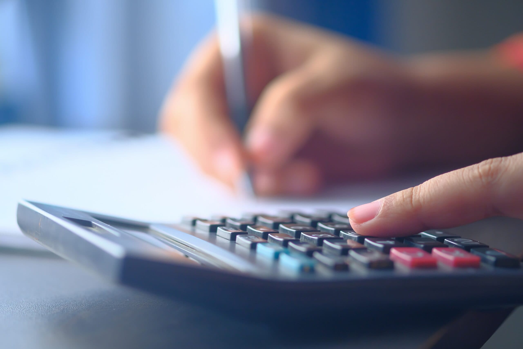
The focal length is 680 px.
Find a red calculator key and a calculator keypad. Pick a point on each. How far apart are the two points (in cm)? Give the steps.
Red calculator key: at (413, 257), depth ≈ 20.5 cm
Calculator keypad: at (344, 245), depth ≈ 21.9 cm
Difference in the image plane ≈ 1.9 cm
Depth difference = 21.9 − 20.5 = 1.4 cm
Straight-line distance = √(difference in the image plane² + depth difference²) = √(1.9² + 1.4²) = 2.4 cm
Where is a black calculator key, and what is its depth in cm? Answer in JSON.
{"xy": [496, 257], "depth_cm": 21.0}
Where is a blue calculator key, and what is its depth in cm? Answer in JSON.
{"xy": [297, 263], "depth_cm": 19.5}
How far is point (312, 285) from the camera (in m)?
0.18
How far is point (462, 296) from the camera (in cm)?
19.6
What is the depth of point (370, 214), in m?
0.24
